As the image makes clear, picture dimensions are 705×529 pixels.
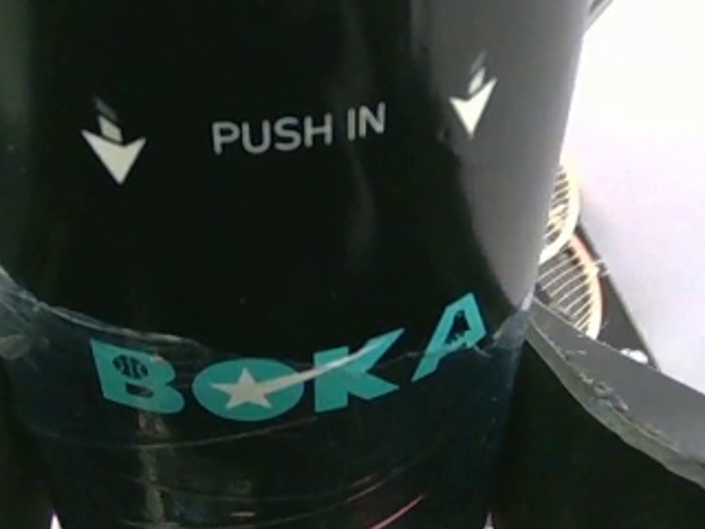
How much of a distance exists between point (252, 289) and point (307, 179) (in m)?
0.011

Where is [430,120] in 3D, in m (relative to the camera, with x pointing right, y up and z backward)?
(0.006, 0.011, -0.065)

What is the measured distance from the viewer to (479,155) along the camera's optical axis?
71 mm

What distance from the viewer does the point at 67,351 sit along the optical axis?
8.0 centimetres

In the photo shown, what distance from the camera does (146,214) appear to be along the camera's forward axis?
6.5cm

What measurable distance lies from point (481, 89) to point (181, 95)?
2.3 cm

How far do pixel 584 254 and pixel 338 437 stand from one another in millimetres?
715

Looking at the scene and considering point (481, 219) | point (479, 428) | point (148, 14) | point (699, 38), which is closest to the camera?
point (148, 14)

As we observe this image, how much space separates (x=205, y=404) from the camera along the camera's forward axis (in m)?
0.078

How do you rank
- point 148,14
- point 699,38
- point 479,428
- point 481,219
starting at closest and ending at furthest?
point 148,14
point 481,219
point 479,428
point 699,38

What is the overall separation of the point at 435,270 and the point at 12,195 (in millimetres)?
36

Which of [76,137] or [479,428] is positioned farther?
[479,428]

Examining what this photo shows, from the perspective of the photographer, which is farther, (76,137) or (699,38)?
(699,38)

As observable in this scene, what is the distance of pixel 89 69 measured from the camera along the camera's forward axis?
0.191 feet

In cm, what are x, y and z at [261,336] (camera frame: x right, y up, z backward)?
(-0.8, -0.6, -7.3)

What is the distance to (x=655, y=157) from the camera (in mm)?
745

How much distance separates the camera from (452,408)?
0.091 metres

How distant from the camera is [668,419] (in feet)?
0.287

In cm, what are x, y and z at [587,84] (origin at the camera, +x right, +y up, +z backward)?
(21.7, 16.8, -80.7)

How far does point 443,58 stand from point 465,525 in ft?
0.223

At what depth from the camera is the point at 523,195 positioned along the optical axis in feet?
0.263

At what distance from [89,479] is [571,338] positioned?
62 mm

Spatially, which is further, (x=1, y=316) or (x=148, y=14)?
(x=1, y=316)
